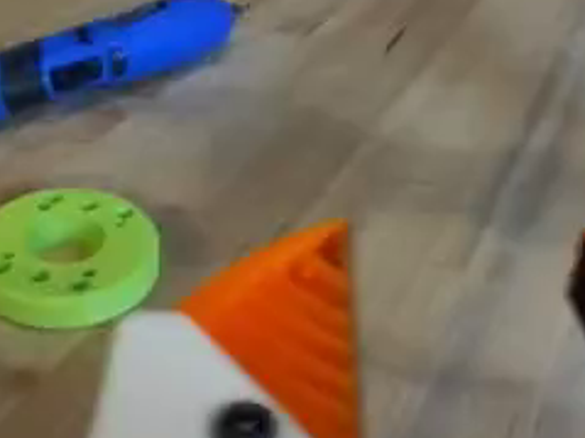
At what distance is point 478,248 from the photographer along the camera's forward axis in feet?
1.608

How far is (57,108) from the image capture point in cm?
56.8

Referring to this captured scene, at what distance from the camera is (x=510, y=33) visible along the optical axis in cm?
72.9

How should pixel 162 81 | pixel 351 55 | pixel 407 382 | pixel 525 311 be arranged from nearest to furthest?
1. pixel 407 382
2. pixel 525 311
3. pixel 162 81
4. pixel 351 55

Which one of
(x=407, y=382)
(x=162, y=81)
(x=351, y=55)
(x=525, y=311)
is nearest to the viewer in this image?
(x=407, y=382)

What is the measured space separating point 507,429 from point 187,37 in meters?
0.332

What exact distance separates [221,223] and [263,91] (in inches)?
6.13

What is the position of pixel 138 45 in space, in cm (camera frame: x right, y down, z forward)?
(-9.9, -11.1, 56.5)

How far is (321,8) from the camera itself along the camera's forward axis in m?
0.733

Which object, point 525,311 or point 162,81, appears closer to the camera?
point 525,311

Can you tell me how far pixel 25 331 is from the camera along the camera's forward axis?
0.404 meters

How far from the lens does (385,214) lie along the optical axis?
1.671 feet

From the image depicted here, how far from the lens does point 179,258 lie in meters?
0.458

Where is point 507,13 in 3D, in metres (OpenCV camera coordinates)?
(0.181, -0.173, 0.762)

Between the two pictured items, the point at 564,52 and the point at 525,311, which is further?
the point at 564,52

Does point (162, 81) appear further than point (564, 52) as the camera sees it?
No

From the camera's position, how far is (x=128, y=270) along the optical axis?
1.362 ft

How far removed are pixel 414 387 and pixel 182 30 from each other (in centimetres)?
29.7

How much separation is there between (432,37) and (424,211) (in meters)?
0.241

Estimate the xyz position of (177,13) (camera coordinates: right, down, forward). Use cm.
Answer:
(-7.6, -13.5, 58.3)

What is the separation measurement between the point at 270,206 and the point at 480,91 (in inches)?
8.56

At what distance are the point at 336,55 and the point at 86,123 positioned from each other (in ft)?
0.675

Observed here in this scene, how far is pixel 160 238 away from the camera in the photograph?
47.0 centimetres
